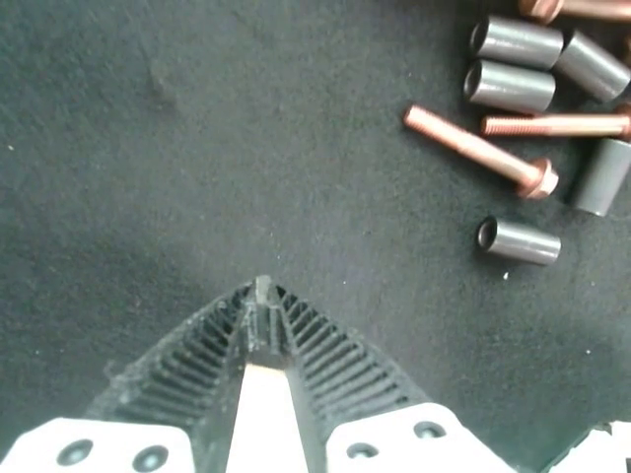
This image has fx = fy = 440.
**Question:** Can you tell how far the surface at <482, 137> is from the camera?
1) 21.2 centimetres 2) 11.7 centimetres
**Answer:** 1) 21.2 centimetres

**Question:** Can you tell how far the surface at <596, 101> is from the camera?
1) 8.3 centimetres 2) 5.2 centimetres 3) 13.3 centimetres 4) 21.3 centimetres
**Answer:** 4) 21.3 centimetres

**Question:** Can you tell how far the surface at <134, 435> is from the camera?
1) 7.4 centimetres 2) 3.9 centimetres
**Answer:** 1) 7.4 centimetres

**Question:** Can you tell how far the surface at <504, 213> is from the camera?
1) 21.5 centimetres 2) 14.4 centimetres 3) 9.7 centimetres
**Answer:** 1) 21.5 centimetres

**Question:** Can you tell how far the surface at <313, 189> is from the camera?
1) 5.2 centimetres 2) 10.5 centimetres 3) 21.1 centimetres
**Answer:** 3) 21.1 centimetres

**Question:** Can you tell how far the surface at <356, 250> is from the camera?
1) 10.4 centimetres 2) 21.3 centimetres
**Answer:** 2) 21.3 centimetres

